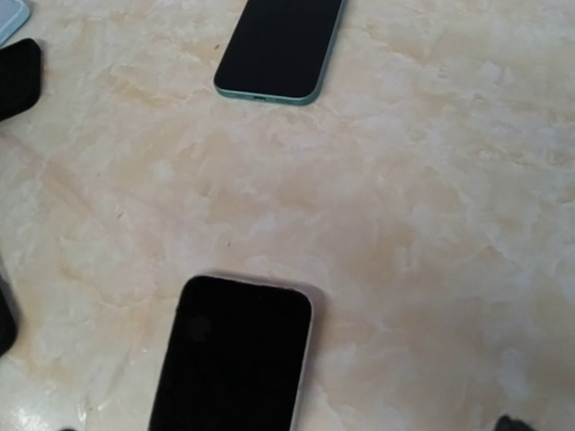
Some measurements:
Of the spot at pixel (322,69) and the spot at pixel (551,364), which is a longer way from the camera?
spot at pixel (322,69)
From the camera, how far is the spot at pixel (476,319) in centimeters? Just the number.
21.6
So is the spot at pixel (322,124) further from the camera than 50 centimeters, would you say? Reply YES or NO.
NO
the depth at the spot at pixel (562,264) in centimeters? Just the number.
22.0
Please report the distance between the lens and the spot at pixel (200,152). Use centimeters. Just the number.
28.1
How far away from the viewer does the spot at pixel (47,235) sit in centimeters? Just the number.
27.4
